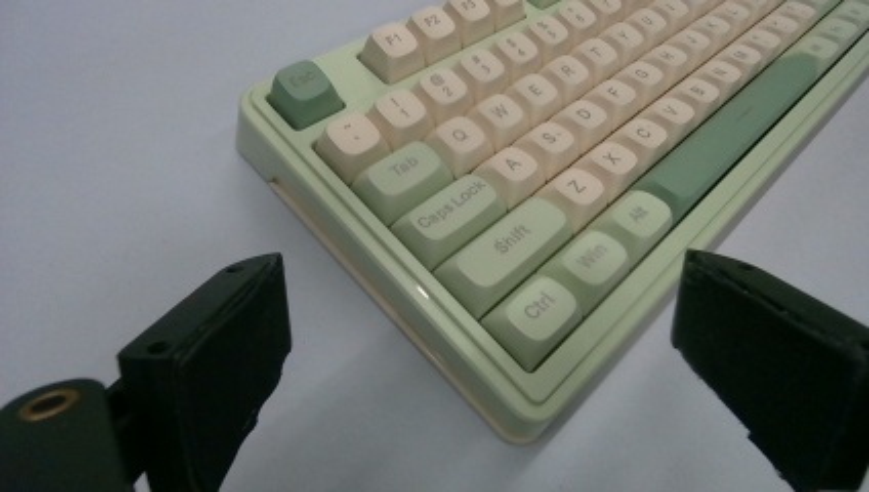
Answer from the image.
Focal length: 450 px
- Estimate the offset from the camera to the green Esc key in cm, expressed along x right, y down, z forward.
= (-4.2, -4.7, 14.0)
